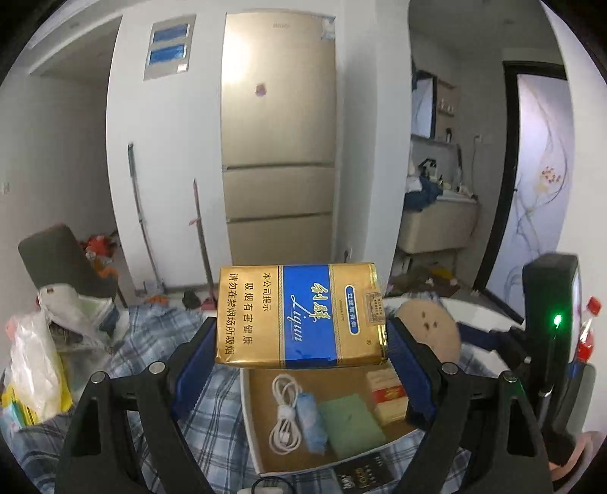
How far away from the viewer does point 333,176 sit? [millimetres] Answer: 1079
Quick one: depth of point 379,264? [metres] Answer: 1.493
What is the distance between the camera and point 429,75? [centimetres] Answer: 132.5
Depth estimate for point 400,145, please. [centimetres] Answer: 114.8
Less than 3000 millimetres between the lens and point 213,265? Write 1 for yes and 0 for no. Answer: 1
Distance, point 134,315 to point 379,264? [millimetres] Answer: 1407
